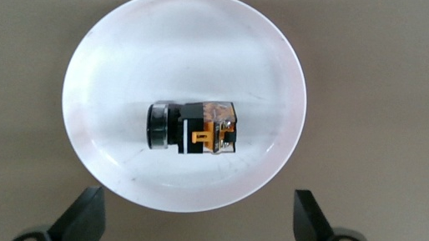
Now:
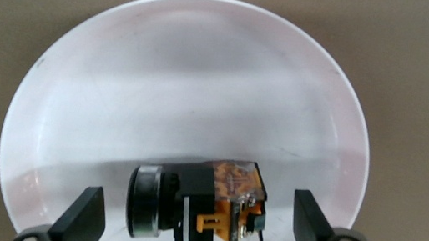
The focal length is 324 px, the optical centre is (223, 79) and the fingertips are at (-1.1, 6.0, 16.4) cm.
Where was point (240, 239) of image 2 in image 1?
[220, 149]
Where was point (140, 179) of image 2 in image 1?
[154, 110]
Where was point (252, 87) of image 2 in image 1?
[228, 50]
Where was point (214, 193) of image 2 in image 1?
[203, 118]
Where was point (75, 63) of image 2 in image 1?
[108, 36]
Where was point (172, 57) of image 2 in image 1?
[173, 30]
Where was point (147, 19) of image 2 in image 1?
[157, 4]
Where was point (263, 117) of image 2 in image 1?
[236, 71]
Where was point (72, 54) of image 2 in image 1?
[107, 29]
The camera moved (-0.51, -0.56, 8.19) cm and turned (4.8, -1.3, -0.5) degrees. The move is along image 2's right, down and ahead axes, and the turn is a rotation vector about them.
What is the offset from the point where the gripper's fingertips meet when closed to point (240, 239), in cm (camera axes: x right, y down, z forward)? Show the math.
Same point in image 1: (220, 149)
Lens distortion: small
Corrected for the turn = (220, 149) rotated by (-4.8, 1.3, 0.5) degrees = (227, 178)
Shift in y = 178 - 239 = -61 px
Pixels from centre = 178 - 79 = 99 px
Depth = (focal length × move down - pixels from centre × move ahead) / shift = (324 × (-0.56) - 99 × 8.19) / (-61) = (-181.44 - 810.81) / (-61) = -992.25 / (-61) = 16.3 cm
Right of the camera = (x - centre x) × depth / focal length = (240 - 223) × 16.3 / 324 = 0.9 cm
Down from the camera = (y - centre y) × depth / focal length = (239 - 79) × 16.3 / 324 = 8.0 cm
From the fingertips = (right, down, depth) - fingertips = (0.9, 8.0, 16.3) - (-1.1, 6.0, 16.4) = (2.0, 2.0, -0.1) cm
Between the fingers? no
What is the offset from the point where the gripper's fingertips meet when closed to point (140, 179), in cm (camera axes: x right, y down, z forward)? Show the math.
Same point in image 1: (154, 110)
Lens distortion: small
Corrected for the turn = (154, 110) rotated by (-4.8, 1.3, 0.5) degrees = (161, 137)
Shift in y = 137 - 179 = -42 px
Pixels from centre = 137 - 79 = 58 px
Depth = (focal length × move down - pixels from centre × move ahead) / shift = (324 × (-0.56) - 58 × 8.19) / (-42) = (-181.44 - 475.02) / (-42) = -656.46 / (-42) = 15.6 cm
Right of the camera = (x - centre x) × depth / focal length = (140 - 223) × 15.6 / 324 = -4.0 cm
Down from the camera = (y - centre y) × depth / focal length = (179 - 79) × 15.6 / 324 = 4.8 cm
From the fingertips = (right, down, depth) - fingertips = (-4.0, 4.8, 15.6) - (-1.1, 6.0, 16.4) = (-2.9, -1.2, -0.8) cm
Between the fingers? maybe
